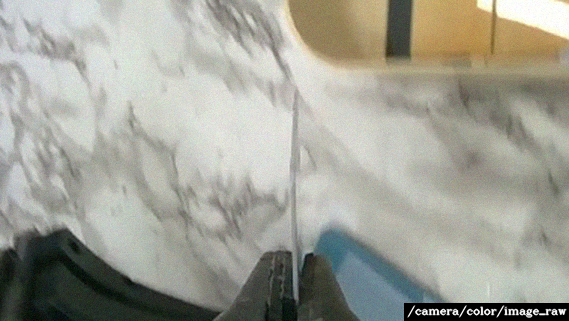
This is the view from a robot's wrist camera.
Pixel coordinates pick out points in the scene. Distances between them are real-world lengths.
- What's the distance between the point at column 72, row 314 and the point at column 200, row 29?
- Approximately 181 mm
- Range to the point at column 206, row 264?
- Approximately 369 mm
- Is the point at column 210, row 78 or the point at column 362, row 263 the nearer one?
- The point at column 362, row 263
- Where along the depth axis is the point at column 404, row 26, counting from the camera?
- Approximately 265 mm
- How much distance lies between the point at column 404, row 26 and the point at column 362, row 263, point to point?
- Approximately 104 mm
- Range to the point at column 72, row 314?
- Approximately 255 mm
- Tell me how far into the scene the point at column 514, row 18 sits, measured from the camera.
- Approximately 232 mm
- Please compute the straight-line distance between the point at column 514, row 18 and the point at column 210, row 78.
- Approximately 182 mm
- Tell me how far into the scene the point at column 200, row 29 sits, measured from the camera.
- Approximately 373 mm
